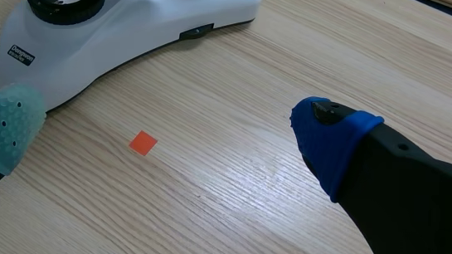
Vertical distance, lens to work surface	28.5 centimetres
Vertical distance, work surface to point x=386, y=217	21.1 centimetres
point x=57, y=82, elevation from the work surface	4.4 centimetres
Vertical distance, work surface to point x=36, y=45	6.2 centimetres
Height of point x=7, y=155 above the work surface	18.8 centimetres
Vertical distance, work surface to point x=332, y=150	20.2 centimetres
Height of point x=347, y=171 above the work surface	20.2 centimetres
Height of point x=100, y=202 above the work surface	0.0 centimetres
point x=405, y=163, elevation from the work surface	22.3 centimetres
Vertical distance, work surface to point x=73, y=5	8.5 centimetres
